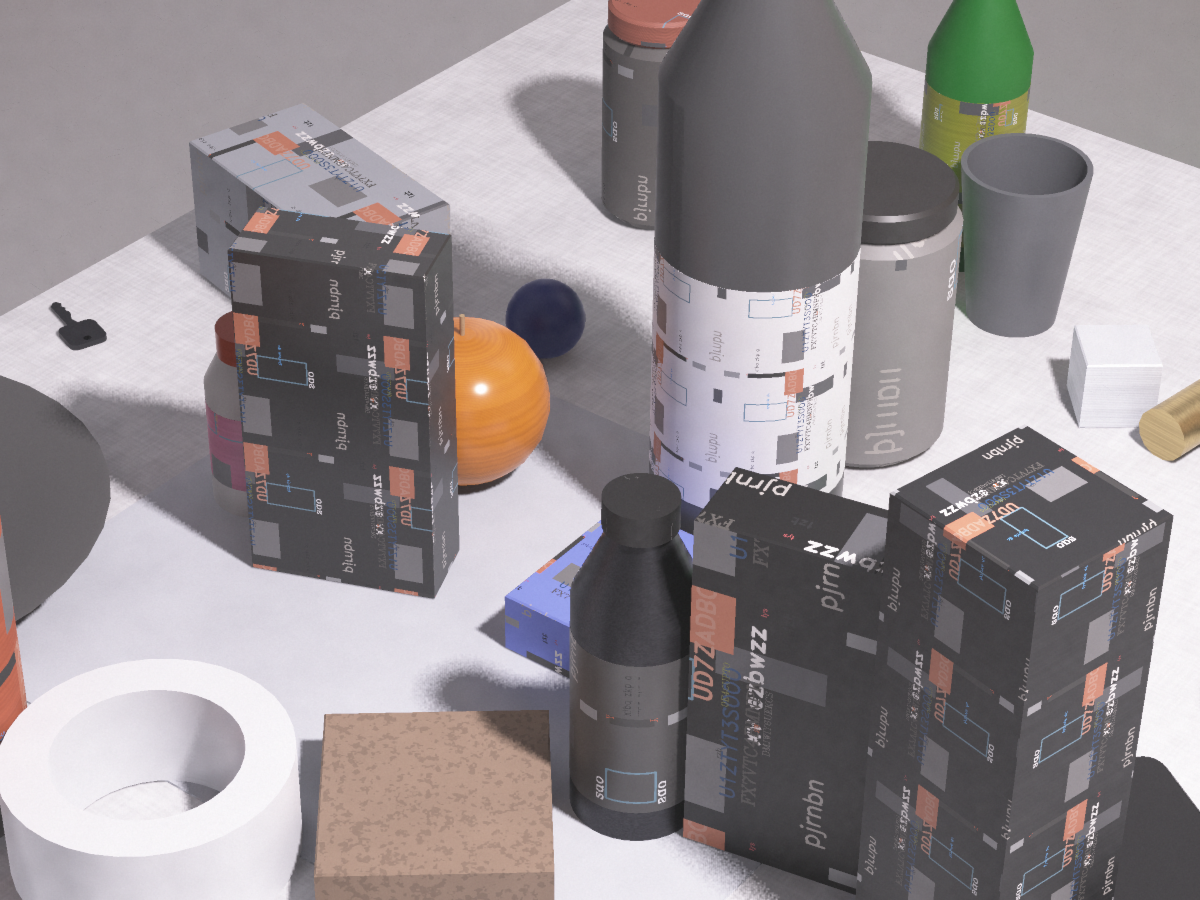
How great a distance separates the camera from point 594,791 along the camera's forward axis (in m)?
1.10

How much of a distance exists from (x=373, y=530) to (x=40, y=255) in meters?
1.62

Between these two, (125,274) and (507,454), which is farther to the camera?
(125,274)

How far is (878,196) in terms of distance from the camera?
4.130 ft

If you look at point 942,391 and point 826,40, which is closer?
point 826,40

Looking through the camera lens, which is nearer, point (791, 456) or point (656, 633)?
point (656, 633)

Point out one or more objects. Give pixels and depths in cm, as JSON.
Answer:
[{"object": "ball", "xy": [546, 317], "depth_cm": 137.2}, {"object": "box", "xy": [347, 399], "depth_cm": 118.7}]

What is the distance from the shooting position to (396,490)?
1208mm

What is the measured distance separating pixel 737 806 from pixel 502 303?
0.42 meters

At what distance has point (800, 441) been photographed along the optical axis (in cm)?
120.6

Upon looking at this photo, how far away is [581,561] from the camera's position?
3.979 ft

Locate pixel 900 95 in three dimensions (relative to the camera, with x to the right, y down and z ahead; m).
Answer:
(0.175, -0.207, 1.630)

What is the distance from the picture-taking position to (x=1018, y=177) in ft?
4.67

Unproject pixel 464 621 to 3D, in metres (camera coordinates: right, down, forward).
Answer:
(-0.059, 0.075, 1.225)

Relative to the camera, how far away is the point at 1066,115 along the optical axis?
3015mm

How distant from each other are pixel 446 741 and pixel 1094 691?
0.29 metres

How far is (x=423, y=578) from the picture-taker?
1232 mm

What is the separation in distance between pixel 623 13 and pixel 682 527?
1.070 feet
